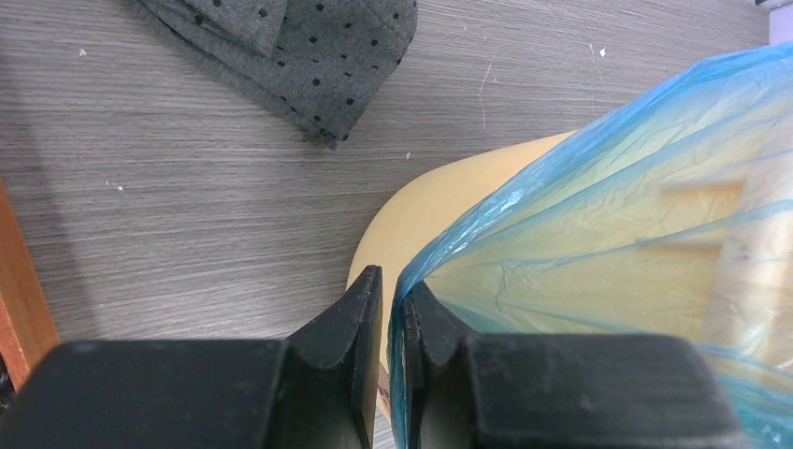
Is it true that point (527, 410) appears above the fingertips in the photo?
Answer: No
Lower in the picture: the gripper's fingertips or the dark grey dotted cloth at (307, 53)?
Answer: The gripper's fingertips
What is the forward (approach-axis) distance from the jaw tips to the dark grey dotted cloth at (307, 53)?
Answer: 14.9 centimeters
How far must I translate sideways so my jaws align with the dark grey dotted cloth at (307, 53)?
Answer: Left by 5.0 centimeters
